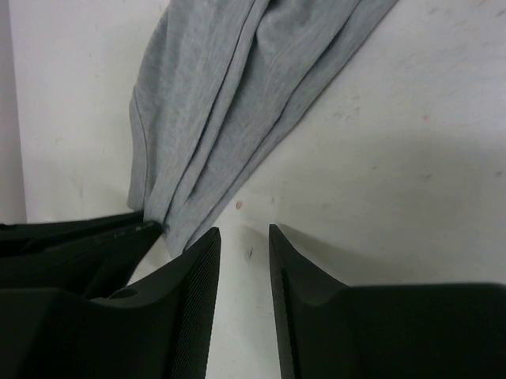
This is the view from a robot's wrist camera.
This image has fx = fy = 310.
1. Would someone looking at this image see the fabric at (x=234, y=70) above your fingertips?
Yes.
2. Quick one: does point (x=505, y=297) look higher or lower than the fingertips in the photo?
In the photo, point (x=505, y=297) appears lower than the fingertips.
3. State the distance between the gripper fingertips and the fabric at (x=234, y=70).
That's about 8.0 cm.
